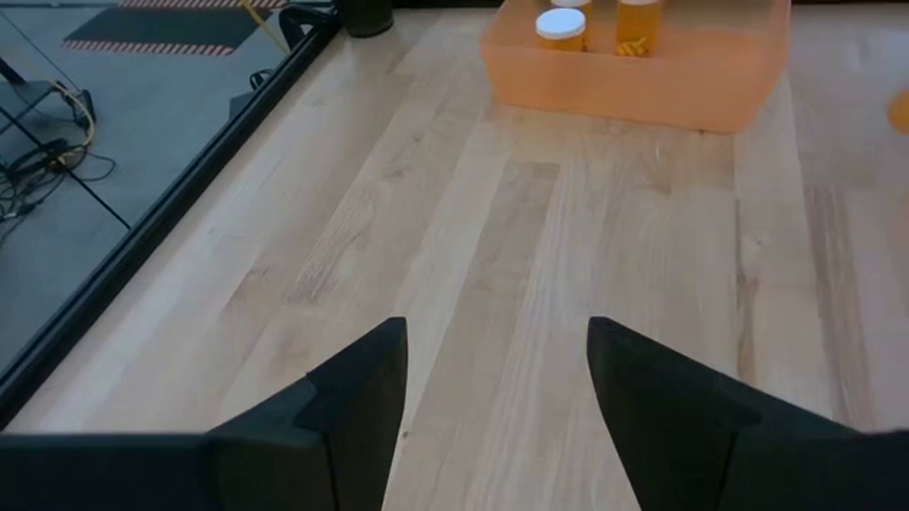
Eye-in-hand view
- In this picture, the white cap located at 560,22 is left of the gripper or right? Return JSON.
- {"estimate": "right"}
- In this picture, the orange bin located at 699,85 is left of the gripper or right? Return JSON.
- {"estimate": "right"}
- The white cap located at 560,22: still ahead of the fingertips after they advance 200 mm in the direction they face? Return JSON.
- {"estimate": true}
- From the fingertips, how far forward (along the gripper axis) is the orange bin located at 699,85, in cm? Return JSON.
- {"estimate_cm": 29.9}
